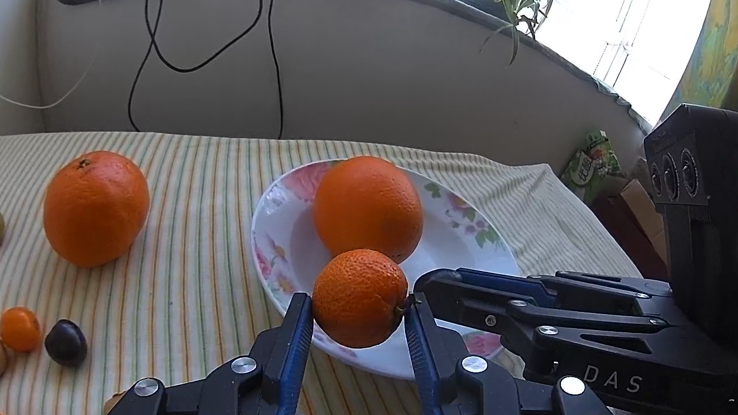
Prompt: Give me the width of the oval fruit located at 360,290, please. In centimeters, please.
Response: Roughly 3.3 cm.

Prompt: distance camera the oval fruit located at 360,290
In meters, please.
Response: About 0.106 m from the camera.

